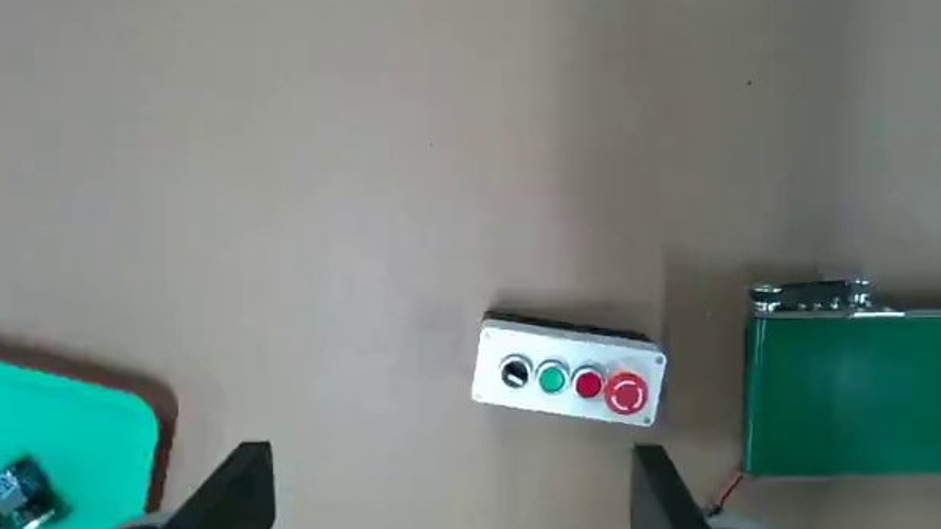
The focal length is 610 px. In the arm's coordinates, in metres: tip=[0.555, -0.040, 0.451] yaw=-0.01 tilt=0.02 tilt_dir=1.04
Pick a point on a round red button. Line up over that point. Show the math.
Round red button: pixel (628, 390)
Spot straight below the gripper: (483, 258)
Offset right in the image: about 0.128 m
Offset up in the image: about -0.107 m
Image right, in the arm's axes = (cos(yaw), sin(yaw)) = (cos(-0.01), sin(-0.01)) = (1.000, -0.010)
Image up, in the arm's axes = (-sin(yaw), cos(yaw)) = (0.010, 1.000)
Move = offset right * image right + offset up * image up = 0.128 * (1.000, -0.010) + (-0.107) * (0.010, 1.000) = (0.127, -0.108) m
Target = tip + move = (0.555, -0.040) + (0.127, -0.108) = (0.682, -0.148) m
Length of the move = sqrt(0.127^2 + (-0.108)^2) = 0.167 m
Lined up already (within 0.02 m)? 0.167 >= 0.02, so no
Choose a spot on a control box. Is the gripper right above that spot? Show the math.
Control box: pixel (546, 366)
Spot straight below the gripper: (483, 258)
Offset right in the image: about 0.057 m
Offset up in the image: about -0.089 m
Image right, in the arm's axes = (cos(yaw), sin(yaw)) = (cos(-0.01), sin(-0.01)) = (1.000, -0.010)
Image up, in the arm's axes = (-sin(yaw), cos(yaw)) = (0.010, 1.000)
Move = offset right * image right + offset up * image up = 0.057 * (1.000, -0.010) + (-0.089) * (0.010, 1.000) = (0.056, -0.090) m
Target = tip + move = (0.555, -0.040) + (0.056, -0.090) = (0.611, -0.130) m
Length of the move = sqrt(0.056^2 + (-0.090)^2) = 0.106 m
Lined up (within 0.02 m)? 0.106 >= 0.02, so no
